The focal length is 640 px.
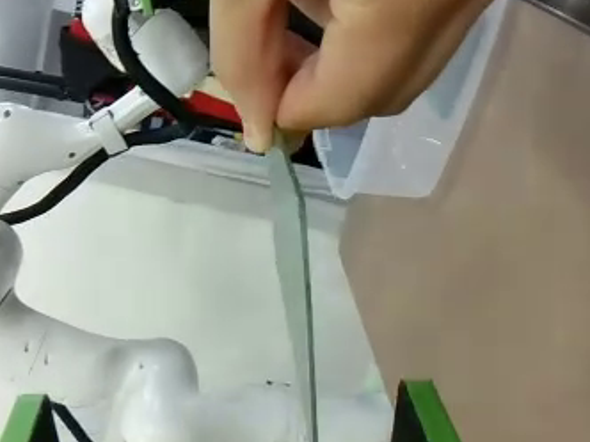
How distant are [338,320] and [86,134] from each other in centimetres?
143.0

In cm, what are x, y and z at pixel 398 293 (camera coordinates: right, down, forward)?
(11.6, 8.0, 70.5)

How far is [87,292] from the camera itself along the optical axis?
1.94 m

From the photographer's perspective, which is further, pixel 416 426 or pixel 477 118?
pixel 477 118

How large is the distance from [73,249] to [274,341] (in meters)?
0.72

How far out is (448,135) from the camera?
0.63m

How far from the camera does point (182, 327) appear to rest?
6.682ft

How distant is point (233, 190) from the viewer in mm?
1999

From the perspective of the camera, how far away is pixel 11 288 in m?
0.81

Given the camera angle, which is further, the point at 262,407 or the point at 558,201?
the point at 262,407

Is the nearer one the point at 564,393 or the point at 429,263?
the point at 564,393

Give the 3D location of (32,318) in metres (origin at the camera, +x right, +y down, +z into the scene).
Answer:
(-0.354, 0.134, 0.815)

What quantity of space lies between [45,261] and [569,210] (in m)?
1.73

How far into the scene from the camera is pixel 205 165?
208.7 cm

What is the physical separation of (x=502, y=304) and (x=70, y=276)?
1.65m

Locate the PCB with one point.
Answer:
(301, 313)

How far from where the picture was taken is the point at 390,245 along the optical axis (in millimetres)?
758

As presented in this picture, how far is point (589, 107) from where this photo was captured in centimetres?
44.0
